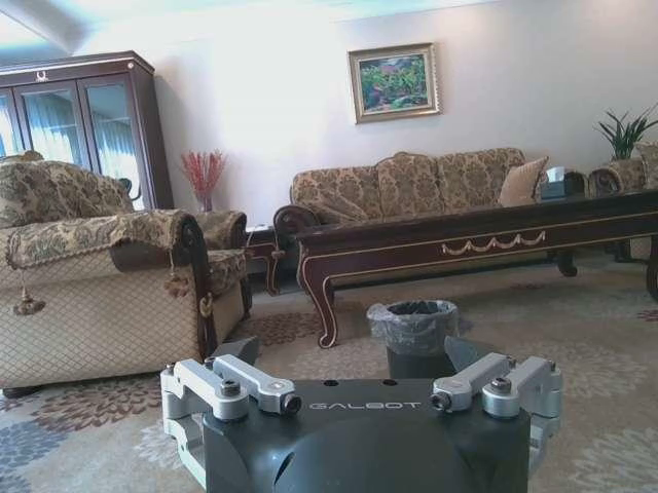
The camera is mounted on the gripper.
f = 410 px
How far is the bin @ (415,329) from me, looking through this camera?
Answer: 1.143 m
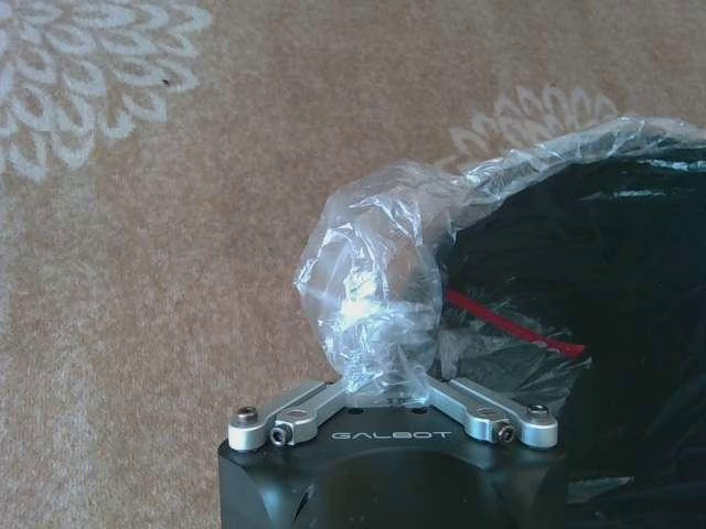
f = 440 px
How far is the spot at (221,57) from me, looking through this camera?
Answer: 0.526 m
